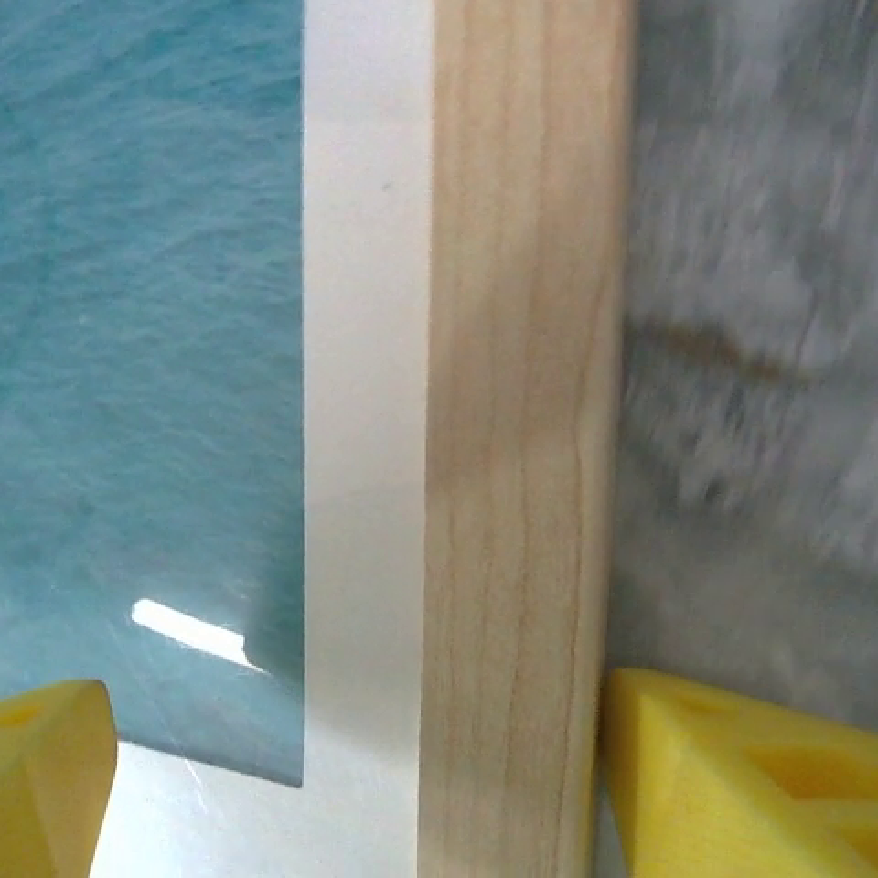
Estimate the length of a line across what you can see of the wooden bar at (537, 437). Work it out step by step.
Physical size ≈ 2.1 cm
Endpoints: (429, 436), (613, 439)
Apparent size = √((613 - 429)² + (439 - 436)²) = 184 px
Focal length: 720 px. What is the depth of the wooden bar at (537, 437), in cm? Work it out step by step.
Depth = focal length · physical size / apparent size = 720 · 2.1 / 184 = 8.2 cm
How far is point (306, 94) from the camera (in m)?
0.10
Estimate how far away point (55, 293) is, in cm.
12.6
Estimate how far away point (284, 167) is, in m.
0.11
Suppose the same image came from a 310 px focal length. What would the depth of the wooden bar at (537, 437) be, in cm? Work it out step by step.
Depth = focal length · physical size / apparent size = 310 · 2.1 / 184 = 3.5 cm
